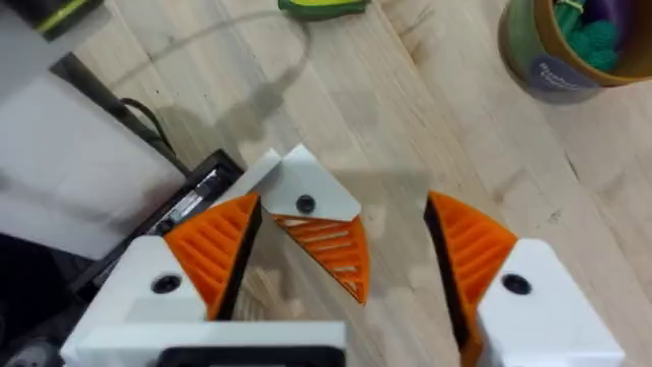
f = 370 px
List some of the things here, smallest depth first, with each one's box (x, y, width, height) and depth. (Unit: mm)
cardboard cylinder container: [500, 0, 152, 91], 317 mm
teal textured object: [567, 31, 27, 28], 326 mm
teal textured object: [582, 20, 36, 30], 326 mm
teal textured object: [585, 49, 33, 23], 328 mm

